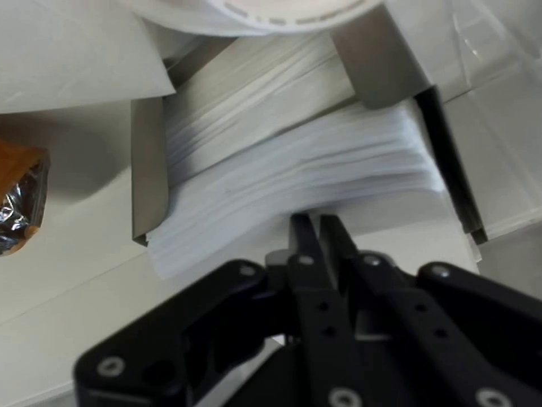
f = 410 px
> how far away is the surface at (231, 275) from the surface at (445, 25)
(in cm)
22.2 cm
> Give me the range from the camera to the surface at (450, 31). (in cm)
26.2 cm
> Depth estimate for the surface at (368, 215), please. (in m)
0.163 m
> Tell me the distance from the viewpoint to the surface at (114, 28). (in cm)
15.0 cm
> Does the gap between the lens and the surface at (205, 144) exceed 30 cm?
no
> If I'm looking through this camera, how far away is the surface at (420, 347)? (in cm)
8.6 cm
